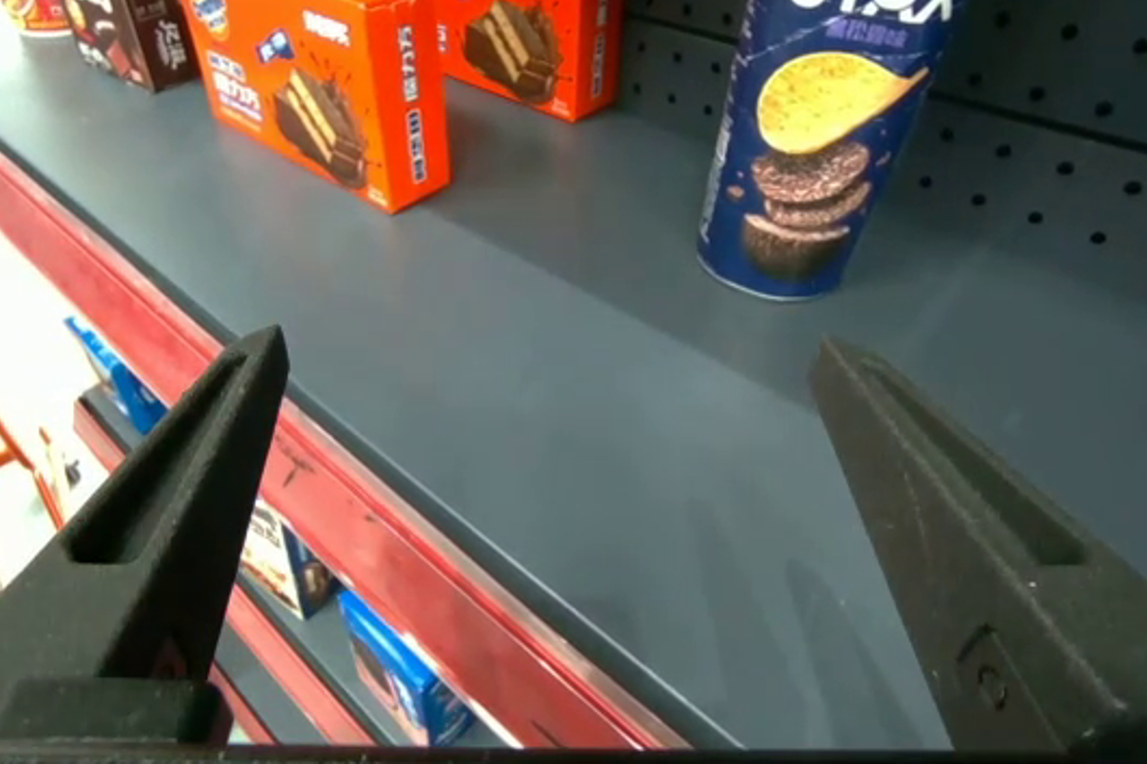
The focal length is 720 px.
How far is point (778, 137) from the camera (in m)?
0.29
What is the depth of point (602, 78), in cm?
46.7
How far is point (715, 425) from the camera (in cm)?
28.6
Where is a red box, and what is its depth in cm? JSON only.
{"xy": [317, 50], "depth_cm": 35.5}
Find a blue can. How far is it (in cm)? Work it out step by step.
Pixel: (840, 42)
Edge pixels: (726, 106), (896, 149)
Apparent size = √((896 - 726)² + (149 - 106)²) = 175 px
Real size ≈ 6.9 cm
Distance = focal length × real size / apparent size = 720 × 6.9 / 175 = 28.4 cm
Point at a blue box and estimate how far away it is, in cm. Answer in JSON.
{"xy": [431, 713], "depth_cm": 53.8}
